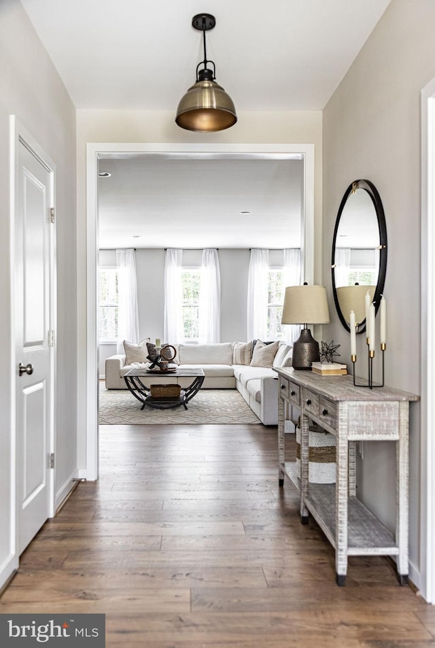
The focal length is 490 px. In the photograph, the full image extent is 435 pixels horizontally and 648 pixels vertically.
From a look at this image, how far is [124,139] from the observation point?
144 inches

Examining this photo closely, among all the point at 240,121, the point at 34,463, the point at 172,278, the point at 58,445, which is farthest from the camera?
the point at 172,278

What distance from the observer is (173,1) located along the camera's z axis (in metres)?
2.40

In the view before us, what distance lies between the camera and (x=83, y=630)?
1817 millimetres

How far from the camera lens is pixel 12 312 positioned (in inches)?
89.4

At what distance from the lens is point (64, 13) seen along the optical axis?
2.51 meters

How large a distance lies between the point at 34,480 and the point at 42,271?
1157 mm

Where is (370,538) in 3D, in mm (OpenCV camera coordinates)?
(701, 980, 2232)

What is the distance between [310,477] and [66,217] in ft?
7.68

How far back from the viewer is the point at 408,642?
1.75 meters

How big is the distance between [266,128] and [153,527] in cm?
289

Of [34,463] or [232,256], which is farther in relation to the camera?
[232,256]

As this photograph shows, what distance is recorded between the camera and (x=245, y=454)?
14.4 feet

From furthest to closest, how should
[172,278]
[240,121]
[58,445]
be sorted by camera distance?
[172,278] > [240,121] > [58,445]

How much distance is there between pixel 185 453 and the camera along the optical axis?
14.5ft

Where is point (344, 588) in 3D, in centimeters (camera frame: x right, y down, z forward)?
(55, 115, 212)

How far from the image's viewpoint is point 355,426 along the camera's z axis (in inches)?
83.2

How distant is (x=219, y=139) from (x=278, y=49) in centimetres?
87

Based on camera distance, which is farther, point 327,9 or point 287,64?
point 287,64

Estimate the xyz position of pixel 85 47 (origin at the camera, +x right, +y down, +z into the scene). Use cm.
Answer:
(-77, -161, 285)

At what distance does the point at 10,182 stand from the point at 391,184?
1830 millimetres

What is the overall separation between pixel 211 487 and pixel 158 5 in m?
2.97

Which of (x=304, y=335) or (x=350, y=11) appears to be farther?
(x=304, y=335)
